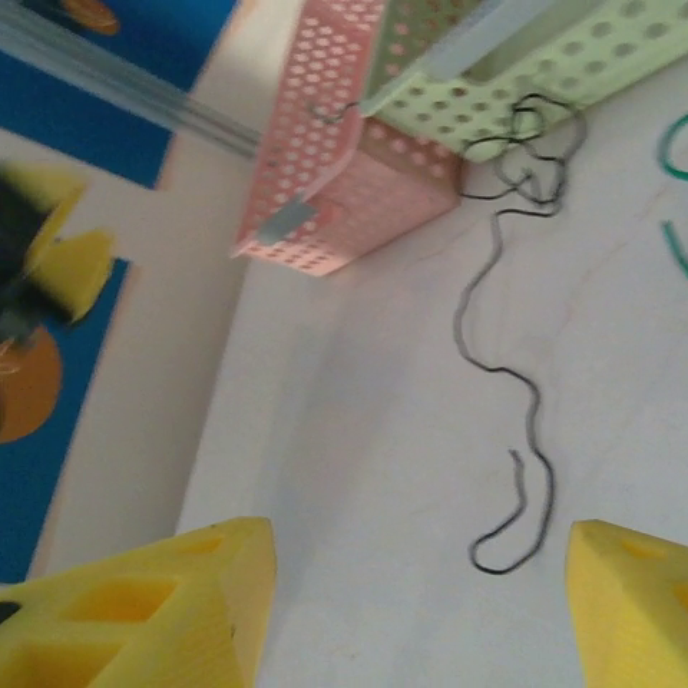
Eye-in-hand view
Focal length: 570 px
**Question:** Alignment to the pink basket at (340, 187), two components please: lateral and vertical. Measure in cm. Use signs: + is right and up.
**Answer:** (-4.8, +0.4)

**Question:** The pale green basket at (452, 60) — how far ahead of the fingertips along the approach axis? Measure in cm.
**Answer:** 20.4

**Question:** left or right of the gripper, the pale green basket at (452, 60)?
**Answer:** right

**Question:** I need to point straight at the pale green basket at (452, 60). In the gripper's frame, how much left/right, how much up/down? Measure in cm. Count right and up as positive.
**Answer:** (+1.4, +7.3)

